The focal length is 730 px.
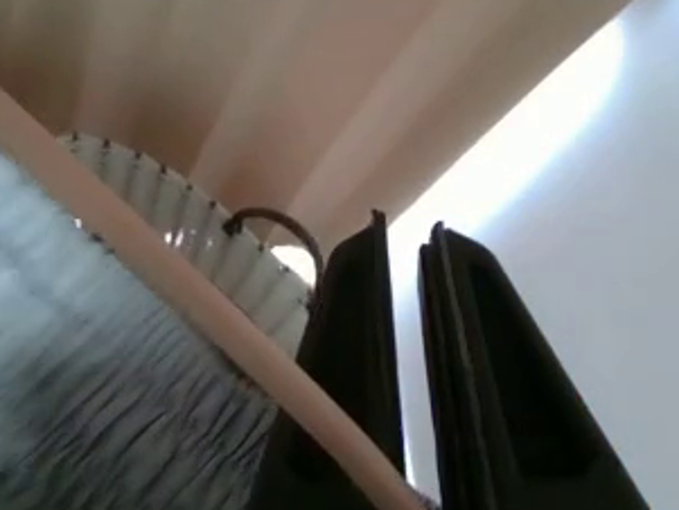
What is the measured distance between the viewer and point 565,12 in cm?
89.6

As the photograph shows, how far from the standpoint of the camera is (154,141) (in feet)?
3.404

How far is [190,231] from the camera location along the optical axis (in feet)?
2.585

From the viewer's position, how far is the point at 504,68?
986 mm

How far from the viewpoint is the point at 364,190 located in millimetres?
1250

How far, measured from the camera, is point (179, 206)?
78.9 centimetres
